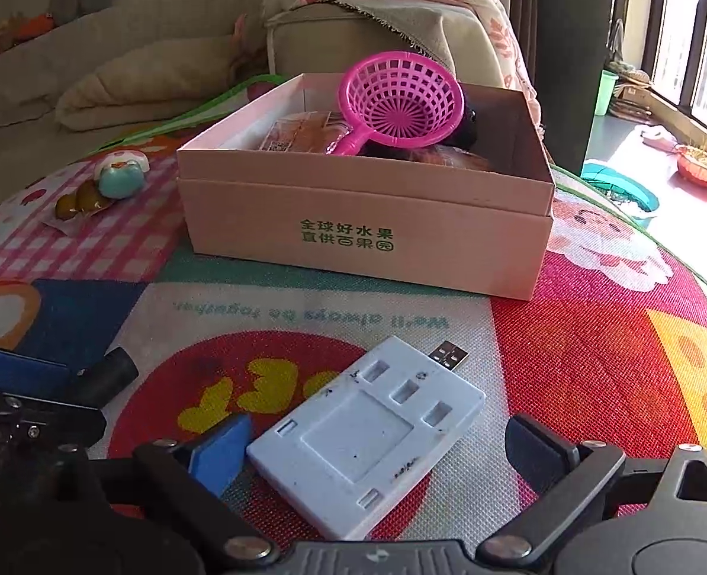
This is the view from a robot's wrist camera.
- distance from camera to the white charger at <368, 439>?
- About 0.140 meters from the camera.
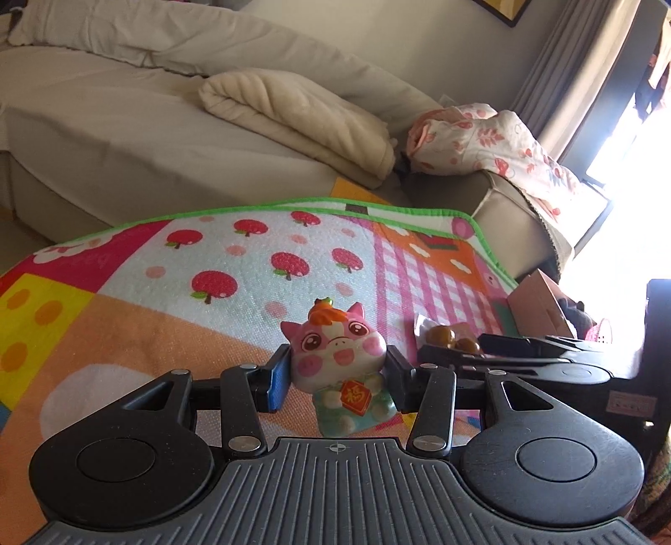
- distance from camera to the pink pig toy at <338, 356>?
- About 0.124 meters from the camera.
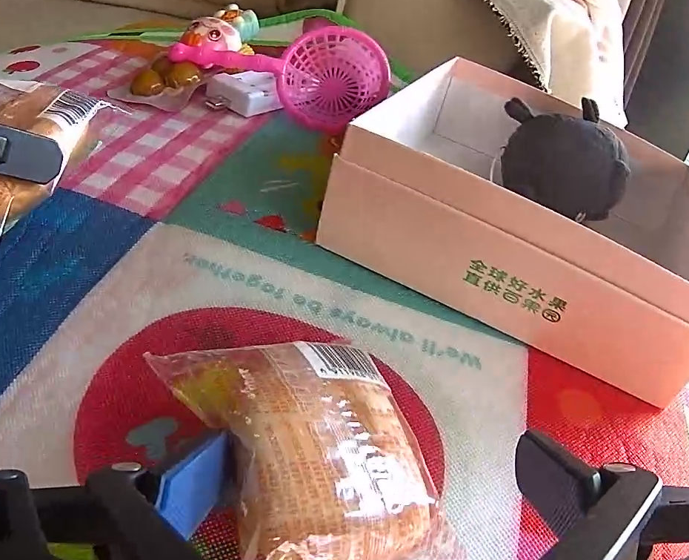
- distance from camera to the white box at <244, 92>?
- About 0.365 meters from the camera.
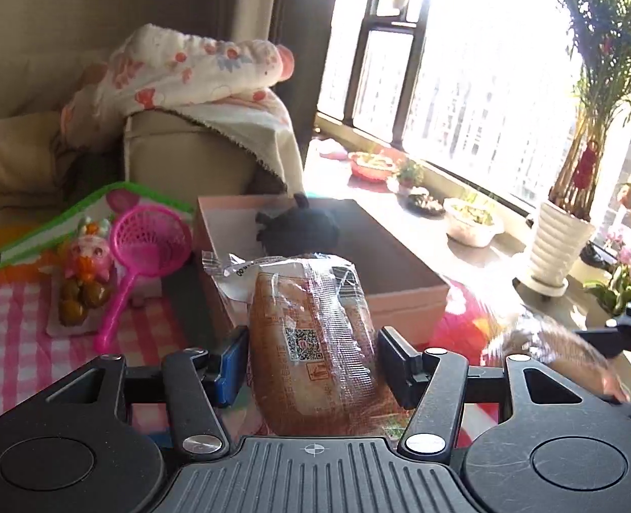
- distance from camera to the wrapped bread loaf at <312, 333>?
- About 0.128 meters from the camera.
